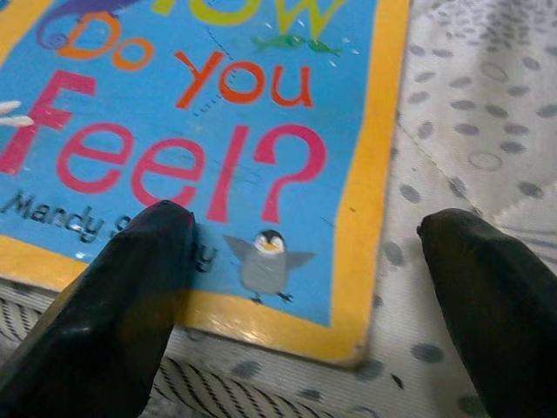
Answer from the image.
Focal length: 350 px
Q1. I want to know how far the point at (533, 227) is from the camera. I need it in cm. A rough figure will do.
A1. 11 cm

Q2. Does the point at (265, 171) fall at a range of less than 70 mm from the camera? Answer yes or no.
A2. no

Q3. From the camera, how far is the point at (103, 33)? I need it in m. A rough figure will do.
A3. 0.14 m

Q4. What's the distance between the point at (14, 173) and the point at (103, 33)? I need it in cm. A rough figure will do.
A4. 6 cm

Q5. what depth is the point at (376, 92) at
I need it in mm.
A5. 125 mm

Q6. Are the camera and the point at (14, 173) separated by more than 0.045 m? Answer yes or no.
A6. yes

